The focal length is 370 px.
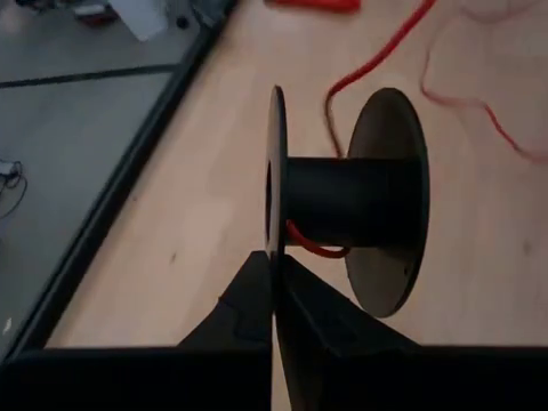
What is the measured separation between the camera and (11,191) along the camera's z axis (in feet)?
6.330

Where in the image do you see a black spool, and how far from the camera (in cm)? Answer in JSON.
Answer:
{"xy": [343, 200], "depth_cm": 11.4}

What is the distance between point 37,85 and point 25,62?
0.505 meters

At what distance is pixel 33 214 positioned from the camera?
5.753ft

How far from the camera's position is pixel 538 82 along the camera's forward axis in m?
0.278

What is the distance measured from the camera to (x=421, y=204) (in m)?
0.103

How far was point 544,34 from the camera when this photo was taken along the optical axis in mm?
297

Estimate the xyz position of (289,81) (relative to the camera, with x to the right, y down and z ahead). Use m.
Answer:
(0.014, -0.124, 0.372)

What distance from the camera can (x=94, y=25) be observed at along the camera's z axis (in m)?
2.674

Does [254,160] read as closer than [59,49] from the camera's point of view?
Yes

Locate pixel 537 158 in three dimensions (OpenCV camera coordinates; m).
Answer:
(0.166, -0.030, 0.249)

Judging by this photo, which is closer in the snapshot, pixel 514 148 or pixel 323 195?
pixel 323 195

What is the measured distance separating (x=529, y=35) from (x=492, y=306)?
0.722 ft

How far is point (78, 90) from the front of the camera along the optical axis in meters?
2.241

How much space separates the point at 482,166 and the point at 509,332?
0.358 feet

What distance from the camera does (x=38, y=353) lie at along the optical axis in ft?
0.110

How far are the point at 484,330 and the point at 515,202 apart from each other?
83mm

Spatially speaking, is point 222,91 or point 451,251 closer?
point 451,251
